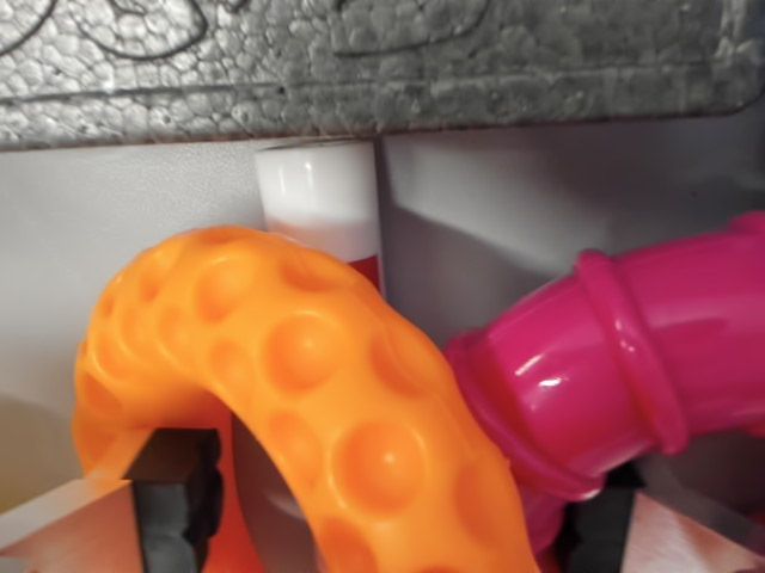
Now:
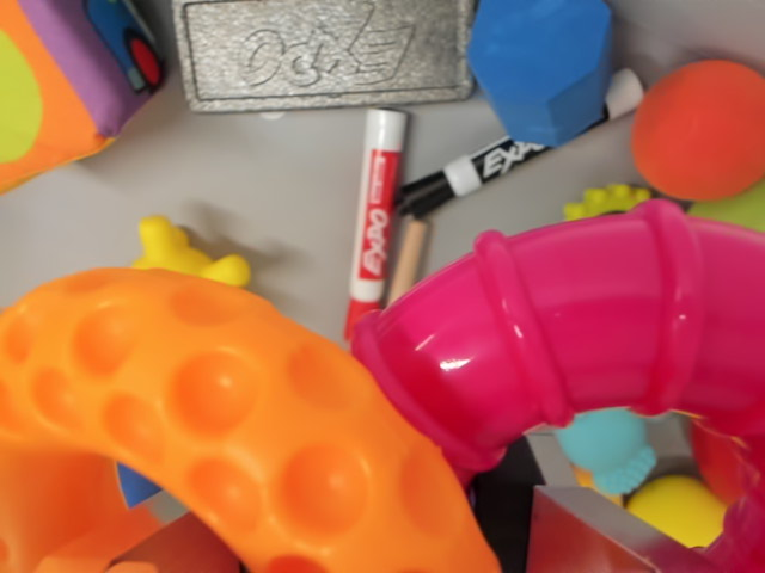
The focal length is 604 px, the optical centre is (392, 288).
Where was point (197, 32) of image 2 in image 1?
out of view
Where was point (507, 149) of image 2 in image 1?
out of view
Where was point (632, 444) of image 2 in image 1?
out of view
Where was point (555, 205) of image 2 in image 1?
out of view
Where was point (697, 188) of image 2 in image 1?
out of view
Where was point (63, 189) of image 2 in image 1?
out of view
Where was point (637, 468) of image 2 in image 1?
out of view
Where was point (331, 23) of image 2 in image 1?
out of view
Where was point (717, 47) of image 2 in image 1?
out of view
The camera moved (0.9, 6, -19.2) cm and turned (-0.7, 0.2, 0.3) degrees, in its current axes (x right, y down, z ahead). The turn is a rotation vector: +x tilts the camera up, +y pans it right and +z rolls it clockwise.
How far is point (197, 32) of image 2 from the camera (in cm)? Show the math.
Same point in image 1: out of view, so can't triangulate
Estimated depth ≈ 26.3 cm
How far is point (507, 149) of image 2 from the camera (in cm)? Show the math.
Same point in image 1: out of view, so can't triangulate
Estimated depth ≈ 28.3 cm
